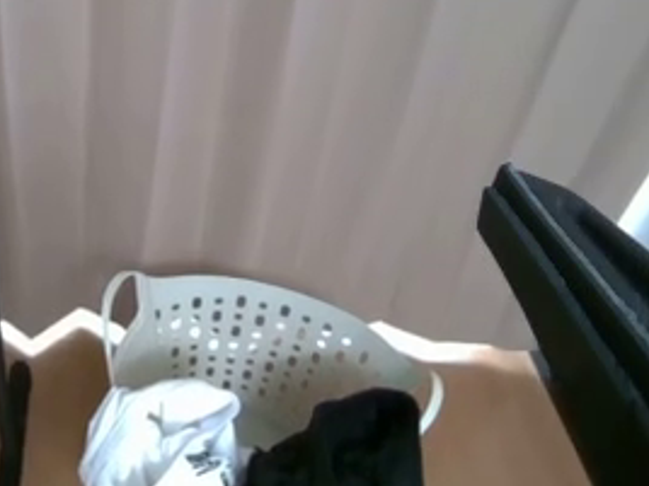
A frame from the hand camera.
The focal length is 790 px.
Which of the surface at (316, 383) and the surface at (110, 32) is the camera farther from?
The surface at (316, 383)
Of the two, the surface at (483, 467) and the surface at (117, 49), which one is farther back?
The surface at (483, 467)
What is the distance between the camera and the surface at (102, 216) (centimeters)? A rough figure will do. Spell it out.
One hundred thirty-one centimetres
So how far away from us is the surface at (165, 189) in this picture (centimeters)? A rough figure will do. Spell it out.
One hundred twenty-five centimetres
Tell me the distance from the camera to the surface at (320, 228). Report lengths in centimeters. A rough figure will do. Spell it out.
One hundred thirty-nine centimetres
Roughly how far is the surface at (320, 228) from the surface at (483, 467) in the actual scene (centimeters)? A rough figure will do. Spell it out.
Fifty-two centimetres
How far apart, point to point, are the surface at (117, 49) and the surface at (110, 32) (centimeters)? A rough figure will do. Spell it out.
Three centimetres
